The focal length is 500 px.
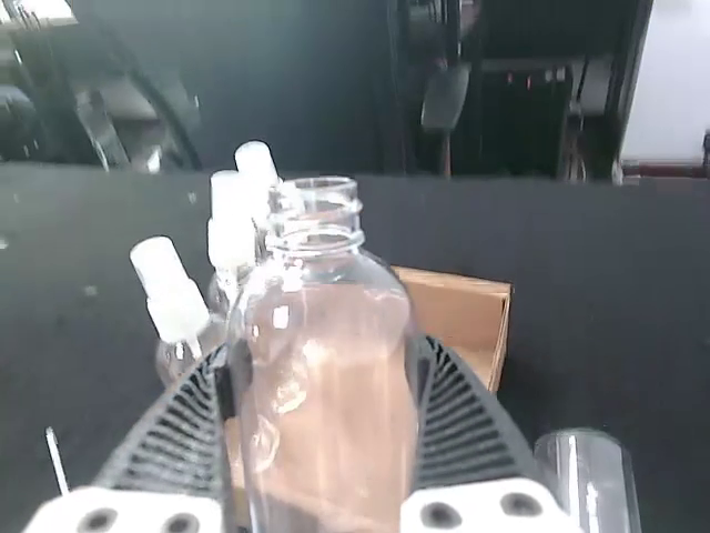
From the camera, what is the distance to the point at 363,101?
784 mm

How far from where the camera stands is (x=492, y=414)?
0.096 m

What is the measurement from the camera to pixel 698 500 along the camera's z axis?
0.737 feet

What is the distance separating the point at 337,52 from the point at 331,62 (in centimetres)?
1.8

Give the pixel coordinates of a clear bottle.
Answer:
[323, 334]

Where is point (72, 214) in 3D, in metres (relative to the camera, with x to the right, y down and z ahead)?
(-0.279, -0.048, 0.514)

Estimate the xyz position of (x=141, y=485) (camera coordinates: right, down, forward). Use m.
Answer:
(-0.033, 0.036, 0.081)

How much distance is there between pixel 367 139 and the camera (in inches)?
32.51

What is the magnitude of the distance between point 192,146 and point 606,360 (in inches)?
30.82

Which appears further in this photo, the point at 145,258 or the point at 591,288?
the point at 591,288

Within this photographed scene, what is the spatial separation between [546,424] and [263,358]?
0.207 metres

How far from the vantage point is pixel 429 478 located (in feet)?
0.272

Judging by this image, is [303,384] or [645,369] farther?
[645,369]

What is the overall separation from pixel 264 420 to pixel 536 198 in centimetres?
35.8

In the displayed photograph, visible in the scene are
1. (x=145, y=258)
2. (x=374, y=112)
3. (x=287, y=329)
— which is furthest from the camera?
(x=374, y=112)

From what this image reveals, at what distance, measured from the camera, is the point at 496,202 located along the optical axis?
41.7cm

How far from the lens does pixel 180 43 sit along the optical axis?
76.4cm

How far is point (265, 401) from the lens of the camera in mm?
112
